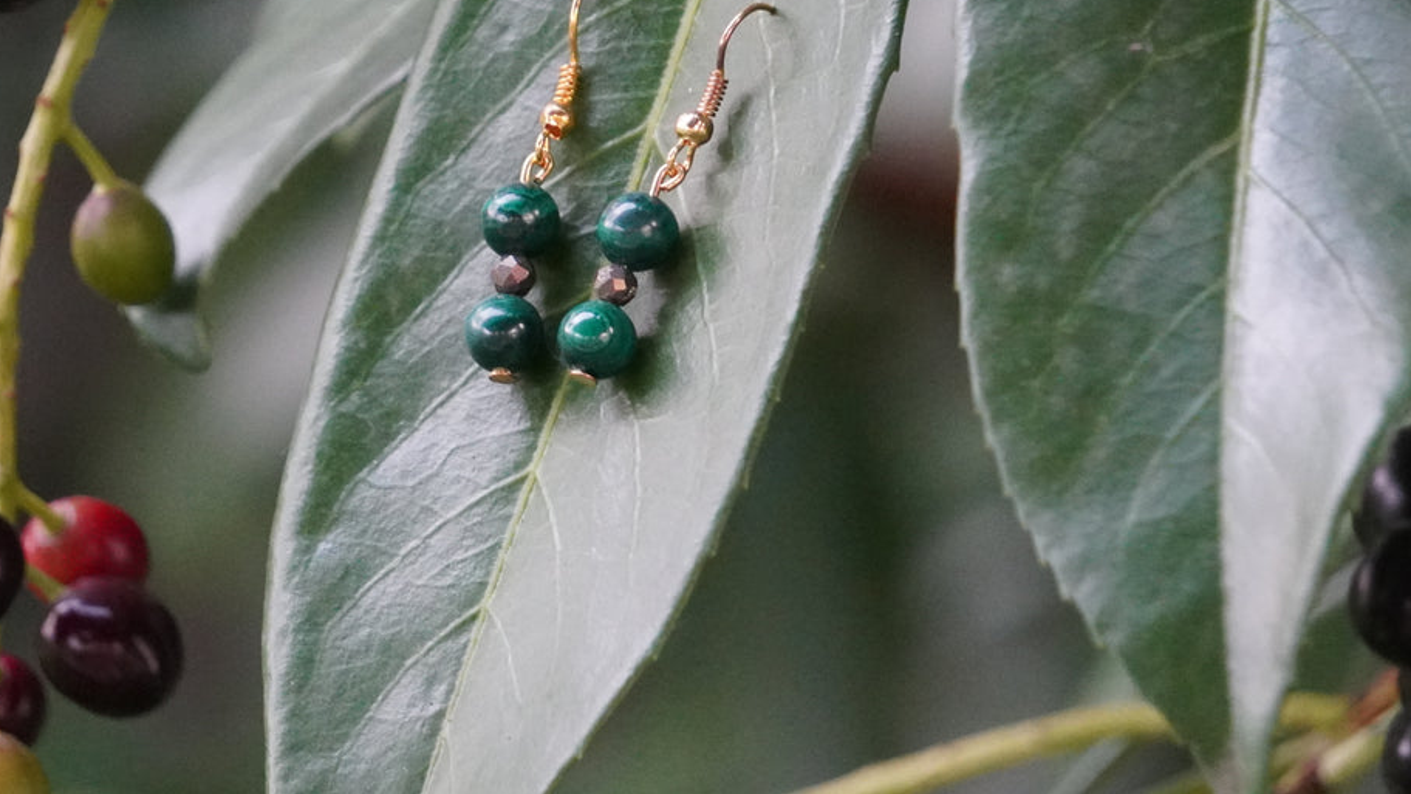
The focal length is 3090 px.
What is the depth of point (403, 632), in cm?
24.6
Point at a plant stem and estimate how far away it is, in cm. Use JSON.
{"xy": [896, 783], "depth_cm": 29.0}
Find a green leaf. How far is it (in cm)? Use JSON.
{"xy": [334, 25], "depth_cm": 32.4}
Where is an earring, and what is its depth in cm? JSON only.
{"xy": [526, 229], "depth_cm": 25.4}
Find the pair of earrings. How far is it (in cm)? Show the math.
Pixel: (616, 234)
Endpoints: (512, 376), (751, 5)
Span in pixels = sqrt((751 - 512)**2 + (376 - 5)**2) = 441 px
True span ~ 3.6 cm
Depth = focal length * true span / span in pixels = 3090 * 3.6 / 441 = 25.2 cm
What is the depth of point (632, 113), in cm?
26.1
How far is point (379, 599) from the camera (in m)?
0.25
